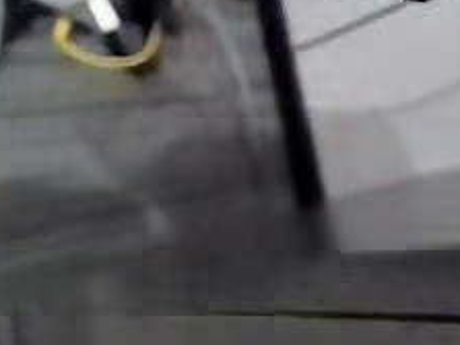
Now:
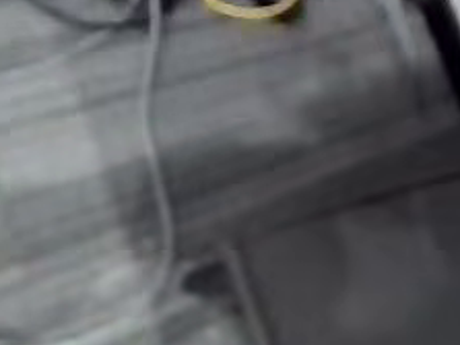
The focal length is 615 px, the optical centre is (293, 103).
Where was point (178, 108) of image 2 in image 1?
out of view
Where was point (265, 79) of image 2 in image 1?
[100, 128]
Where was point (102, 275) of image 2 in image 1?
out of view
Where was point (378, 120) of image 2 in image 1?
[207, 187]
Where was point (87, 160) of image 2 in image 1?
out of view
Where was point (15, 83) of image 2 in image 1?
out of view
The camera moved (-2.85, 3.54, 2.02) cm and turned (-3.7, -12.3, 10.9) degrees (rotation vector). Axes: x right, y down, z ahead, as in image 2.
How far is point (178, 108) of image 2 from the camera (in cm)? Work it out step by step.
Match in image 1: out of view, so can't triangulate
Depth ≈ 63.9 cm
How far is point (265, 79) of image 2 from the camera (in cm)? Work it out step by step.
Match in image 1: (100, 128)
Lens distortion: small
Without the rotation = (100, 128) rotated by (3.7, 12.3, -10.9) degrees = (241, 110)
Disparity in y = 110 − 79 = 31 px
Pixels from centre = 110 − 103 = 7 px
Depth = (focal length × move down − pixels from centre × move ahead) ÷ disparity = (615 × 3.54 − 7 × 2.02) ÷ 31 = (2177.1 − 14.14) ÷ 31 = 2162.96 ÷ 31 = 69.8 cm
